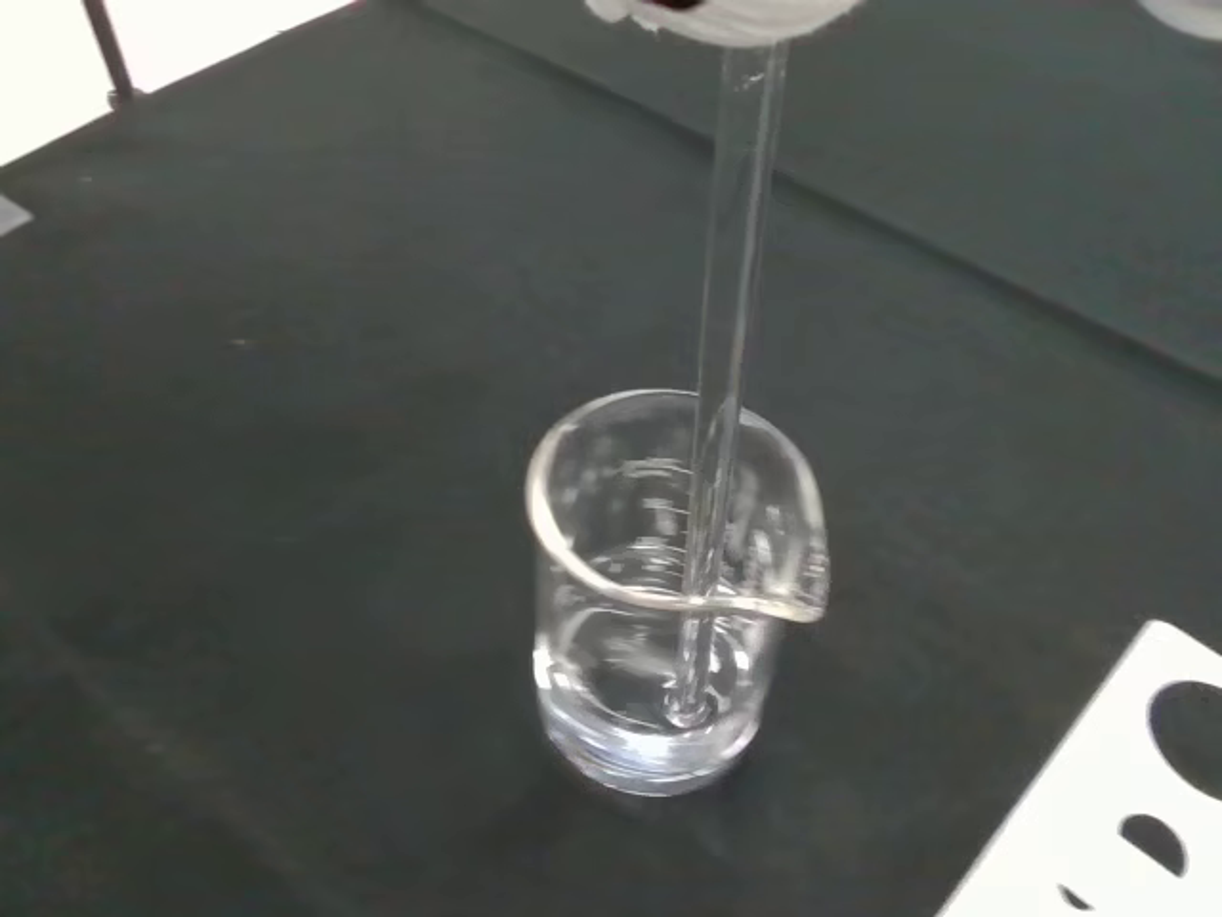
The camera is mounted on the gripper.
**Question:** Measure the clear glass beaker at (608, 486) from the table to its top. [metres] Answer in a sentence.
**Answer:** The clear glass beaker at (608, 486) rises 0.096 m from the table.

